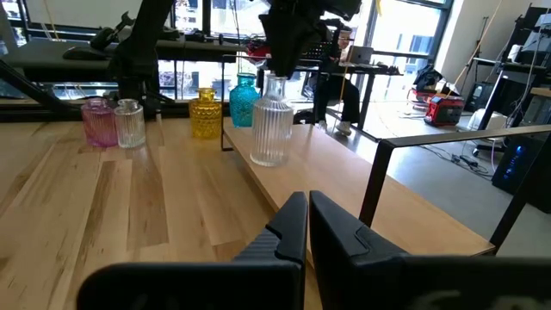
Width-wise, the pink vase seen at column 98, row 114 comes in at 2.1 in.
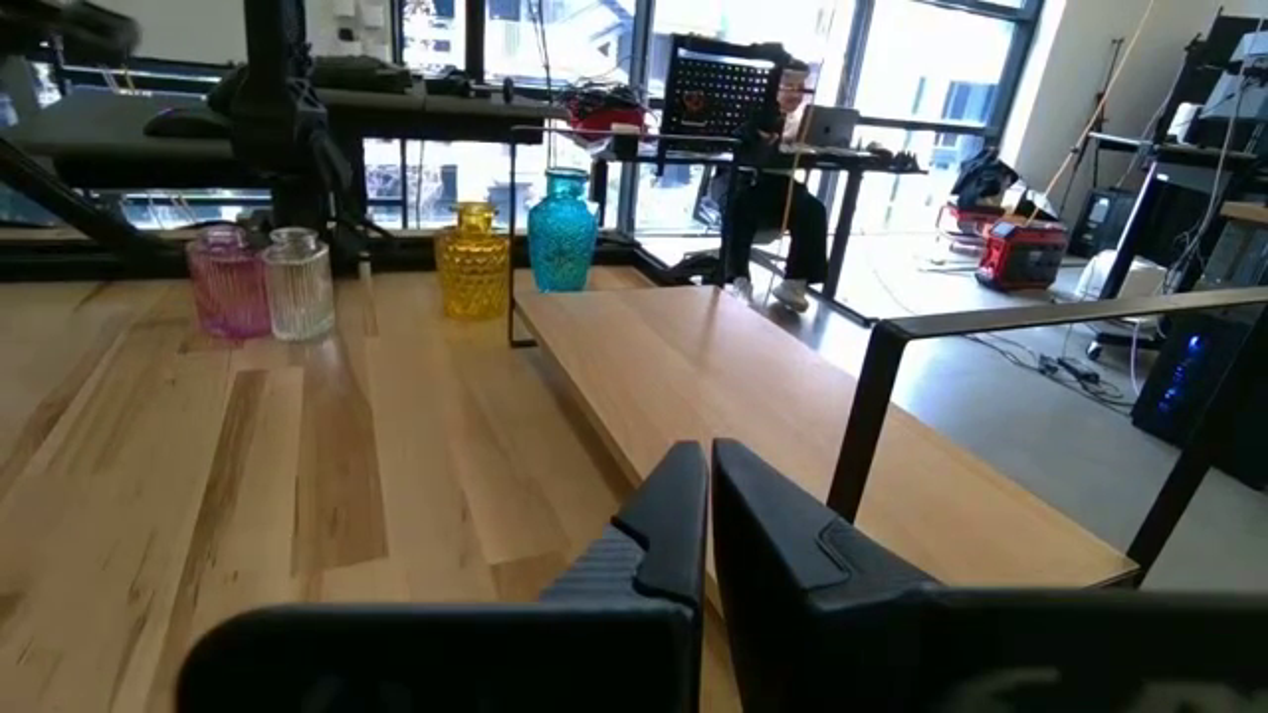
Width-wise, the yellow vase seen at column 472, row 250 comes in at 2.6 in.
